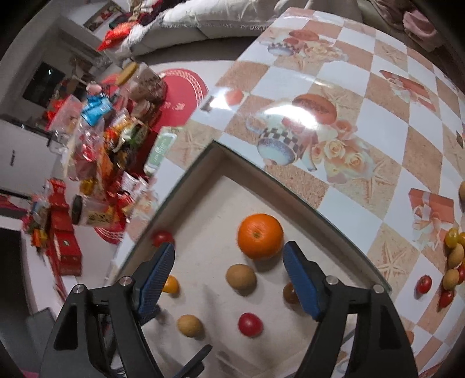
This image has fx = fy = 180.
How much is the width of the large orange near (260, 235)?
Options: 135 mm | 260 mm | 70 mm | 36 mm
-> 36 mm
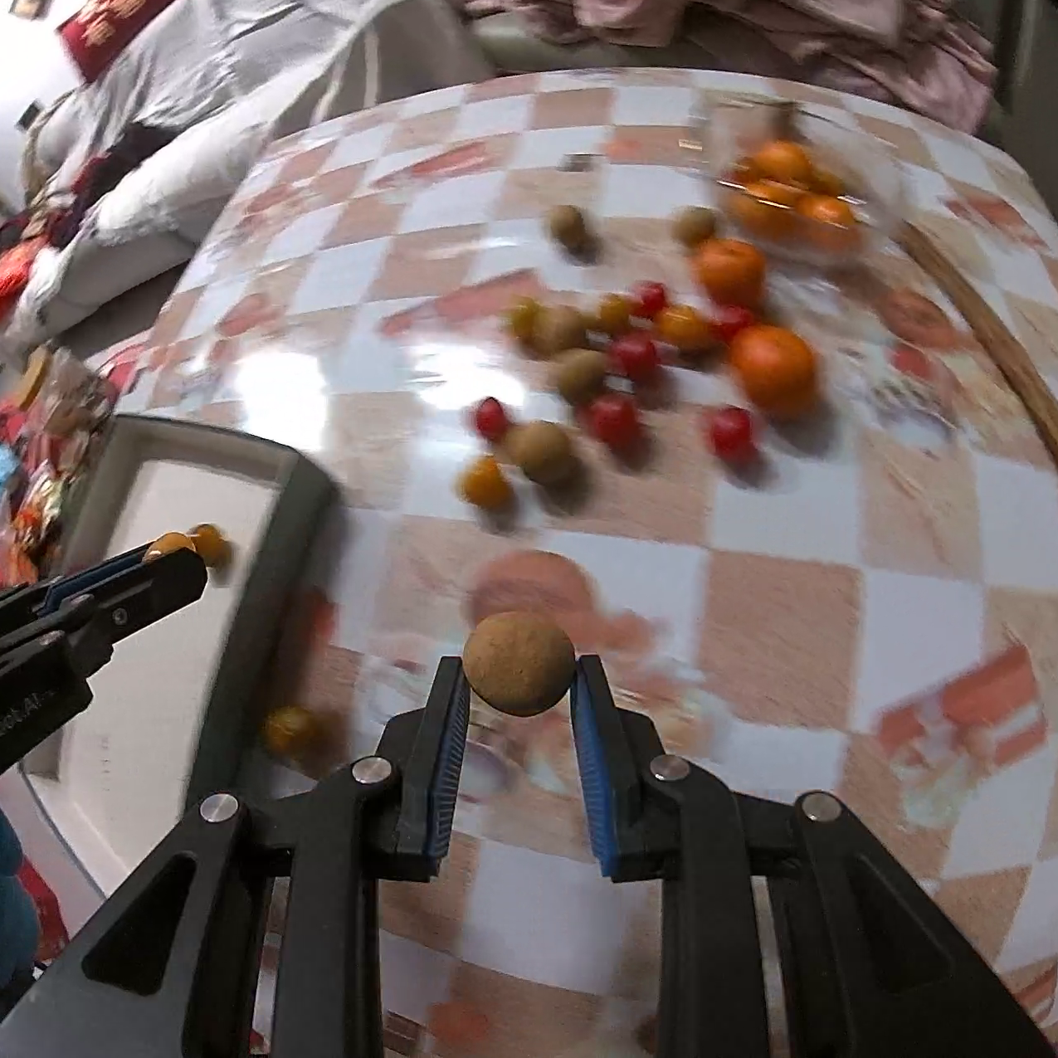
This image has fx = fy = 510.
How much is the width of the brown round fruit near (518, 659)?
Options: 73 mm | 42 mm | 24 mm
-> 24 mm
